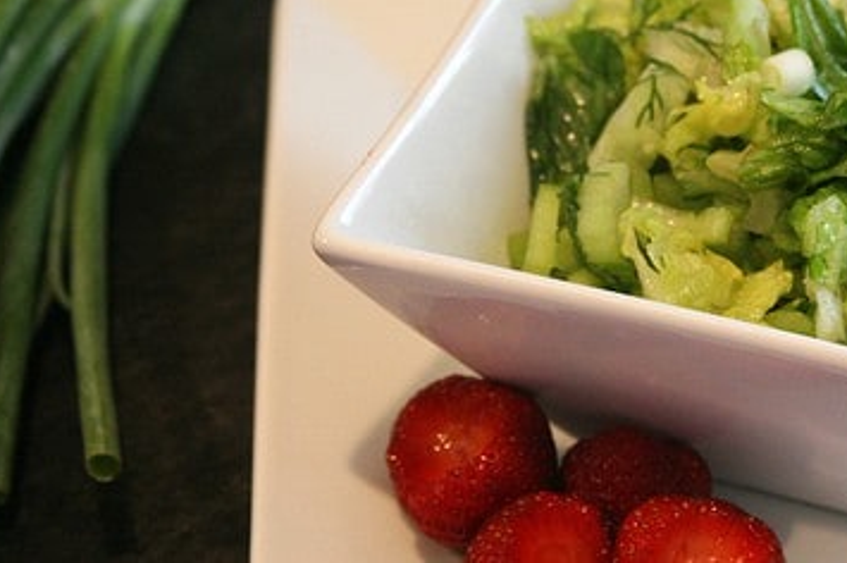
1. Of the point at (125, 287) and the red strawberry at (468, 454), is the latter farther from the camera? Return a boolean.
false
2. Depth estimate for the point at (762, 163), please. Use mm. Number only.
394
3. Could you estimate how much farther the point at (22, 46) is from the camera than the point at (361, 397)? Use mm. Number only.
82
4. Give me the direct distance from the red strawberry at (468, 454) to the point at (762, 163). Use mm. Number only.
74
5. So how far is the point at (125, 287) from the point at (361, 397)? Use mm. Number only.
83
